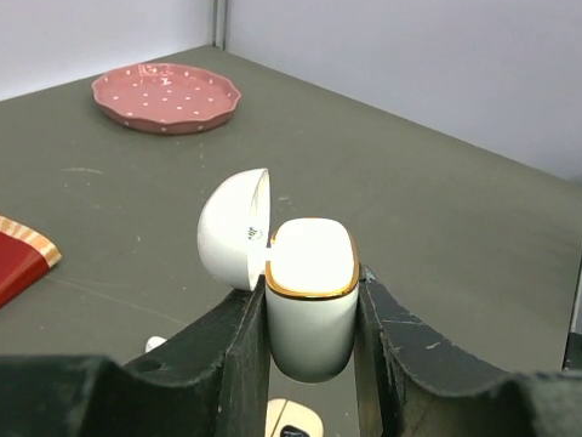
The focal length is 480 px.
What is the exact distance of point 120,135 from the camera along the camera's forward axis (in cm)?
59.2

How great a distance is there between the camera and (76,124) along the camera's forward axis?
599 millimetres

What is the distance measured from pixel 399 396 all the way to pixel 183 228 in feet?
1.389

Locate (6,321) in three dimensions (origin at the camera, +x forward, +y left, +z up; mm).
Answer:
(356, 210, -76)

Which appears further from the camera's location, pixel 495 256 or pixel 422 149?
pixel 422 149

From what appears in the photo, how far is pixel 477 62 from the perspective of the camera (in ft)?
2.348

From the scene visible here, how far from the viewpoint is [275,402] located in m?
0.306

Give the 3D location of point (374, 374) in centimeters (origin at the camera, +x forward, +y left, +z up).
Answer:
(8.4, -1.5, -2.8)

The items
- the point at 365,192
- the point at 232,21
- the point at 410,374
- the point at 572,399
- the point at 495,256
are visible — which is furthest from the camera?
the point at 232,21

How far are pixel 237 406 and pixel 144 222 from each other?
0.414 m

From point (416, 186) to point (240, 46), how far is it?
1.748 feet

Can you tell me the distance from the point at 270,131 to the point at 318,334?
1.860 feet

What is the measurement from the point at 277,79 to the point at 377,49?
0.178 metres

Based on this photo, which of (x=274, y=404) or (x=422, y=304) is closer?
(x=274, y=404)

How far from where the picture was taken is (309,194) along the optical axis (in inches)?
21.38

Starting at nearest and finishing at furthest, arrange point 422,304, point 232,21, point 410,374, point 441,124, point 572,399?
1. point 572,399
2. point 410,374
3. point 422,304
4. point 441,124
5. point 232,21

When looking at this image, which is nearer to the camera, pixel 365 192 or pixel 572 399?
pixel 572 399

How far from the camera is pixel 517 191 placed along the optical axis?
61.6 centimetres

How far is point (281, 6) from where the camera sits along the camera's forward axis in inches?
33.67

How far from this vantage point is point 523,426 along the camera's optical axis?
0.107ft

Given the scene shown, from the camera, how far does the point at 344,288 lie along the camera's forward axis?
0.106m

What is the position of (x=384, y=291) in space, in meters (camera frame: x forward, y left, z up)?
(0.119, -0.024, -0.019)

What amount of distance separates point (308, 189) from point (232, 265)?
0.447 metres
